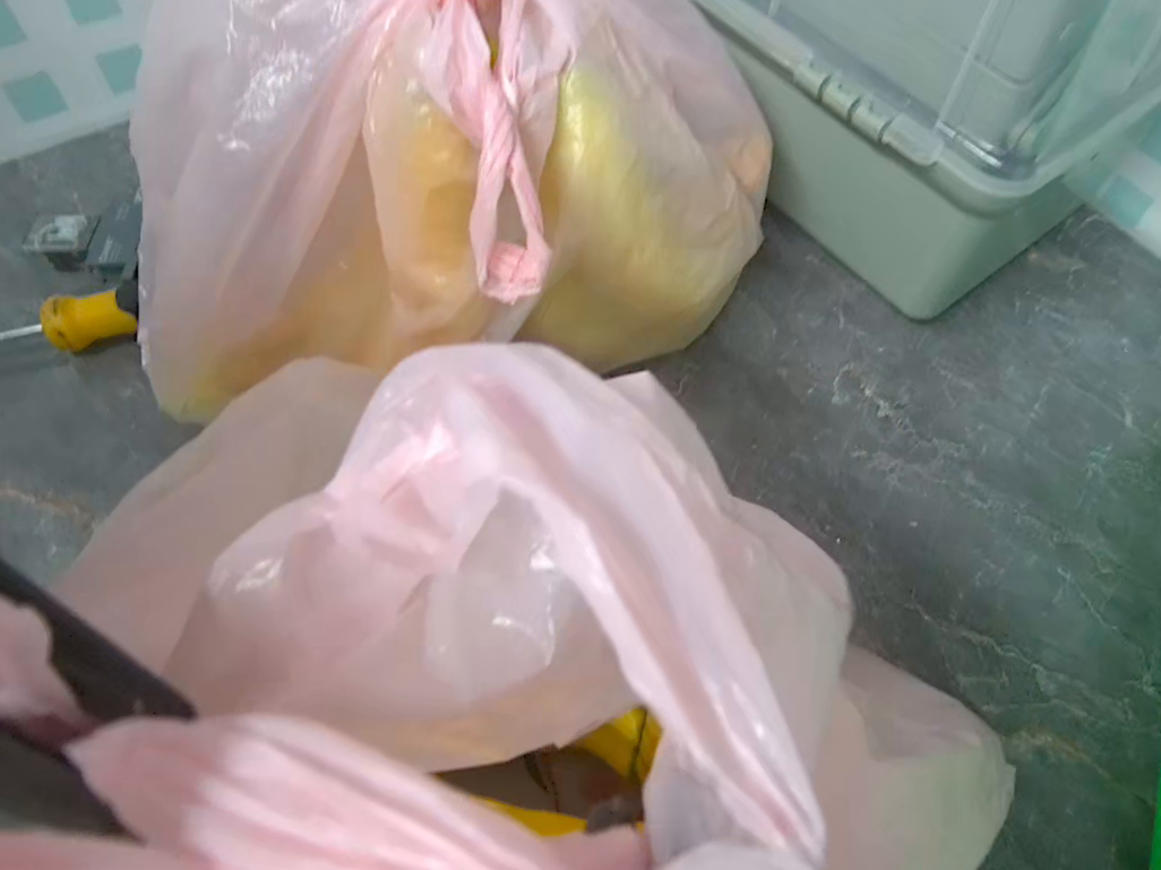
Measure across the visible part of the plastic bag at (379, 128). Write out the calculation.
Real span ≈ 27.3 cm
Edge pixels: (136, 158), (741, 85)
Apparent span = √((741 − 136)² + (158 − 85)²) = 609 px
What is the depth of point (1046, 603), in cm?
36.5
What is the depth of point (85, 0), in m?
0.51
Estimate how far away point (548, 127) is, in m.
0.27
